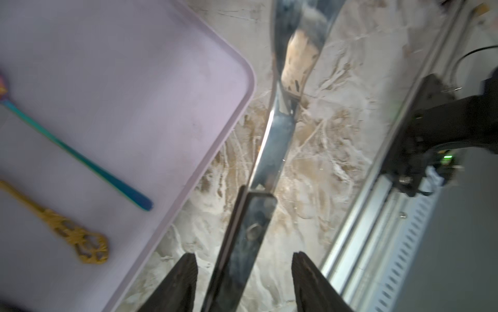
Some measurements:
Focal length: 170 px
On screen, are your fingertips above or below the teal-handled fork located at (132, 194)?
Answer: below
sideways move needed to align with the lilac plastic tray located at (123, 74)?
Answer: left: 5.0 inches
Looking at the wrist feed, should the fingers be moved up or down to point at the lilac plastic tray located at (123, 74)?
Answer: up
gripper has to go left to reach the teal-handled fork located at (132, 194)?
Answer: yes
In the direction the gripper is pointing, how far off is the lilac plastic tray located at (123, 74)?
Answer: 5.4 inches
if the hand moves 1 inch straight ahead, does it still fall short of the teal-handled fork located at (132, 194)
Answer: yes
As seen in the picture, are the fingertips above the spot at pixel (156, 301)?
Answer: yes
